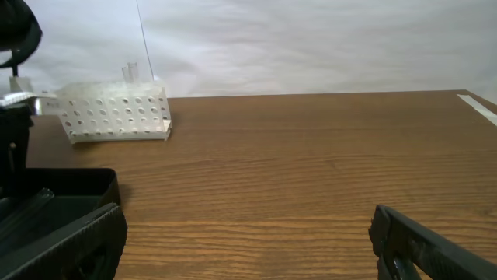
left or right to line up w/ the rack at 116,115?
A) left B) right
A) left

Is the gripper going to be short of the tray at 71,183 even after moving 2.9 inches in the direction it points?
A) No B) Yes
B) Yes

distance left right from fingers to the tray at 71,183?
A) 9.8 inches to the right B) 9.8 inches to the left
B) 9.8 inches to the left

